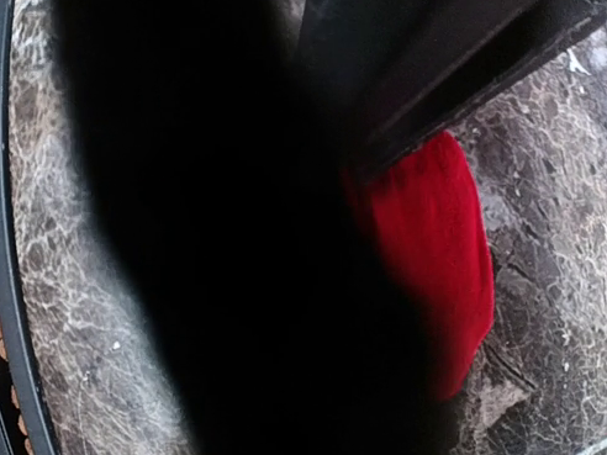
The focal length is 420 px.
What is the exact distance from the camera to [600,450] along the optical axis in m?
0.101

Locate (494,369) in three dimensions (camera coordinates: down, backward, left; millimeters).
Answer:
(38, -103, -52)

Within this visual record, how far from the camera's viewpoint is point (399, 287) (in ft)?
0.327

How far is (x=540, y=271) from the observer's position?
0.105m

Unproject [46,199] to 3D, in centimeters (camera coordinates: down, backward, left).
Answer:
(-0.8, -10.4, 7.2)

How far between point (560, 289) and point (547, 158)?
1.48 inches

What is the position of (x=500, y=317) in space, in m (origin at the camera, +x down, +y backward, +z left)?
(0.024, -0.104, -0.053)

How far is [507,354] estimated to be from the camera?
103mm

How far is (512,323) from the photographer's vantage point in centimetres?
10.4

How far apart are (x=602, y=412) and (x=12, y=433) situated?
7.30 inches

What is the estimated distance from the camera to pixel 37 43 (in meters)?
0.108

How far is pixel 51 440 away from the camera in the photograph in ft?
0.320

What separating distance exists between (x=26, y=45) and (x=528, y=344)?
17.8 centimetres

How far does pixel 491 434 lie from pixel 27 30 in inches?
7.45

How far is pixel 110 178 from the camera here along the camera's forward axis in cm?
10.5

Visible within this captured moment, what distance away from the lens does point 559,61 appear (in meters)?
0.111

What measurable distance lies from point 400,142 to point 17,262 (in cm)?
10.6

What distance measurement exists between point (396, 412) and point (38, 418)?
4.00 inches
